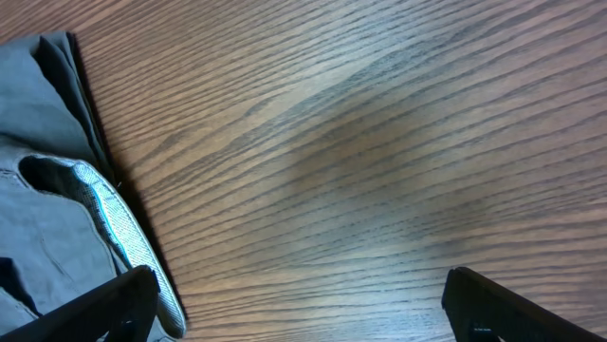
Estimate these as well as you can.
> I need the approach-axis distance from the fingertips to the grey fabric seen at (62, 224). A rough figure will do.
It's 14 cm.
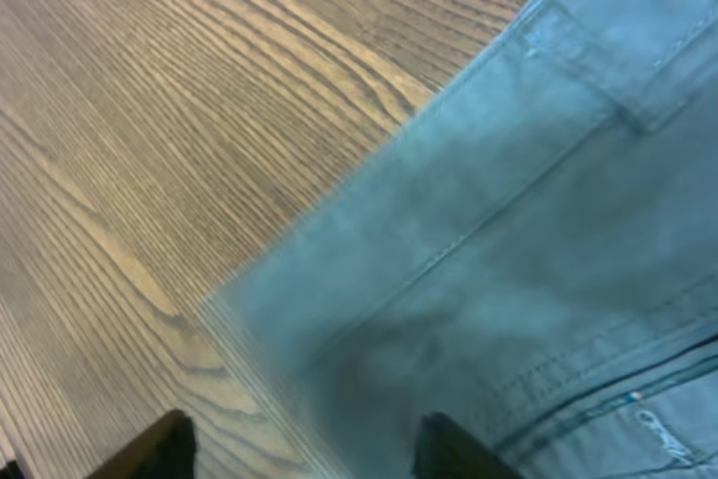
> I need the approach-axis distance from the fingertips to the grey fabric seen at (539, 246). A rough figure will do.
It's 8 cm.
